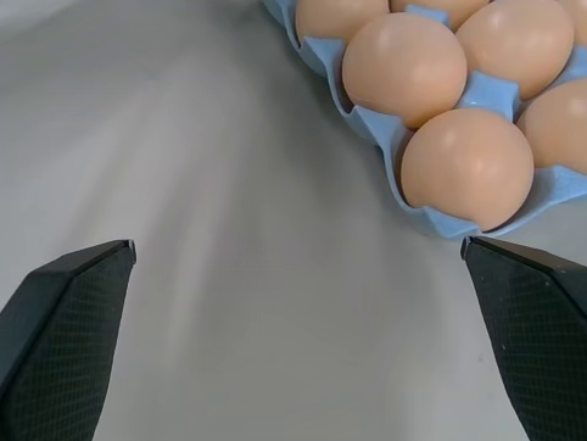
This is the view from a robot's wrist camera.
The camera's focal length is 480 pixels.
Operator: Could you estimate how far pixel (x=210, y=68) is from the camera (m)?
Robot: 0.238
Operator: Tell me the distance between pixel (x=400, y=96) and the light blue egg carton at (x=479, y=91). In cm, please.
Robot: 3.1
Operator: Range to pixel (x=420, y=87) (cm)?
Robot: 16.4
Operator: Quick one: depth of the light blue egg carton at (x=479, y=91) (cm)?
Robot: 17.4
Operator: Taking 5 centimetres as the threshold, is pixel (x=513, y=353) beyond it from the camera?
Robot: Yes
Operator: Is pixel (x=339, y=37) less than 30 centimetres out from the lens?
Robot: Yes
